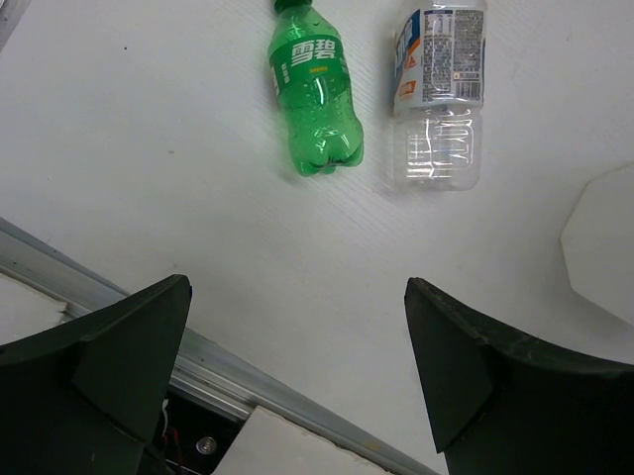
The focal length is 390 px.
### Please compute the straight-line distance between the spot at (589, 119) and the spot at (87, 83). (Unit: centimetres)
47.1 centimetres.

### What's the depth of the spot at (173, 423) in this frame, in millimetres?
387 millimetres.

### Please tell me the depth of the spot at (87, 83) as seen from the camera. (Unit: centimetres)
32.9 centimetres.

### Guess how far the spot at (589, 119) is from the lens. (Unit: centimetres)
38.1 centimetres.

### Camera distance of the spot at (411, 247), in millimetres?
386 millimetres.

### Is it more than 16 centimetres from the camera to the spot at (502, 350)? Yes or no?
No.

